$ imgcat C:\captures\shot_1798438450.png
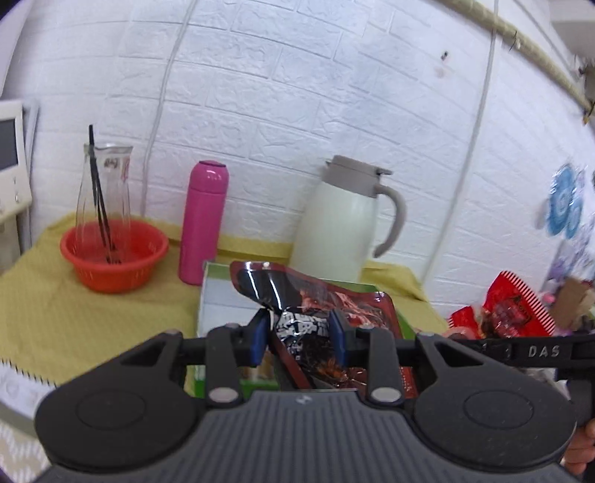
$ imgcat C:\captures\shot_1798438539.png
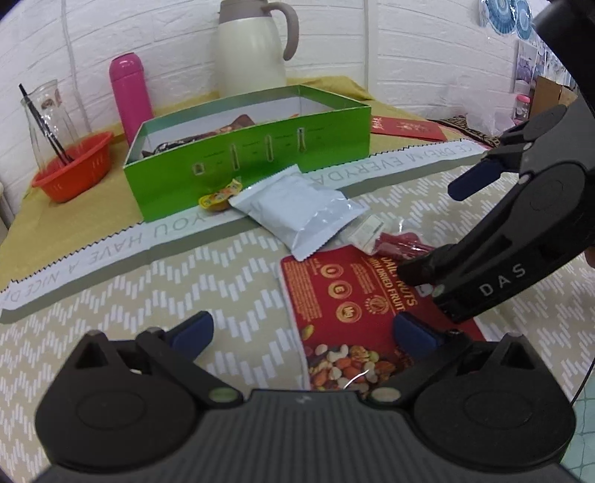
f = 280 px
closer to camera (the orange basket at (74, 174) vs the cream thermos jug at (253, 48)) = The orange basket.
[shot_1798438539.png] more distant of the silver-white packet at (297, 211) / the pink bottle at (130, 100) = The pink bottle.
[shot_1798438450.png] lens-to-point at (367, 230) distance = 0.436 m.
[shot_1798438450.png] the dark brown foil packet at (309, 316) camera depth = 0.140 m.
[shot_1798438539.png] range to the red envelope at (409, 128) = 0.411 m.
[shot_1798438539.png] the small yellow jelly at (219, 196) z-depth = 0.249 m.
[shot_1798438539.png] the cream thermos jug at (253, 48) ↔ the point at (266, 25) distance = 0.051 m.
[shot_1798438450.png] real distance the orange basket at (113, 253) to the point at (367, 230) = 0.399 m.
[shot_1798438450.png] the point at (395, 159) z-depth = 0.523 m.
